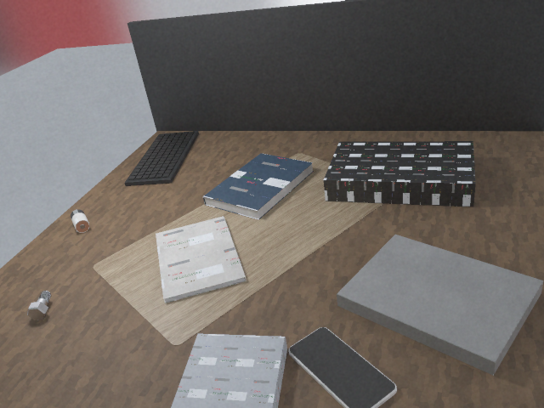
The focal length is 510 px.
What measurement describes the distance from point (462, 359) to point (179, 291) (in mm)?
475

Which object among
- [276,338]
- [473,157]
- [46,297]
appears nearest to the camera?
[276,338]

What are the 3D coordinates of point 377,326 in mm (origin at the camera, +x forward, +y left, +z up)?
(800, -164, -190)

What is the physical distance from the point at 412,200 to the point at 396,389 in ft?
1.54

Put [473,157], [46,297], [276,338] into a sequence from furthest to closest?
[473,157] > [46,297] > [276,338]

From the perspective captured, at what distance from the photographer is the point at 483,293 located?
2.607 ft

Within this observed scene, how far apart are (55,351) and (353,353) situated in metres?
0.49

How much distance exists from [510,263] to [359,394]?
0.38m

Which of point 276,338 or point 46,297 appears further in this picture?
point 46,297

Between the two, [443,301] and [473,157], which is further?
[473,157]

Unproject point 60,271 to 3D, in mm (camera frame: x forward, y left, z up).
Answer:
(1036, 439, -141)

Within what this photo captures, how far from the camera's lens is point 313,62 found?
136.0cm

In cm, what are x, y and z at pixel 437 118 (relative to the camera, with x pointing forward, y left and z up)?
(134.0, -42.6, 22.1)

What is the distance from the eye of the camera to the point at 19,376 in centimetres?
80.2

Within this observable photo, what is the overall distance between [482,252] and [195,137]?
89.7 cm

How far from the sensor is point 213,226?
1083 millimetres

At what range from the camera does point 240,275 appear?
0.93 m

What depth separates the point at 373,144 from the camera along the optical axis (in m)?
1.21

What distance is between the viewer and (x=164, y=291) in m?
0.92

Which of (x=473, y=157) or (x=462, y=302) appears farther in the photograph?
(x=473, y=157)

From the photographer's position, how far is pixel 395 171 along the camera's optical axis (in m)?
1.09

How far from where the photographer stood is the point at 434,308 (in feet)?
2.56

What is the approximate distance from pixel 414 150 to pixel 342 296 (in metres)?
0.47
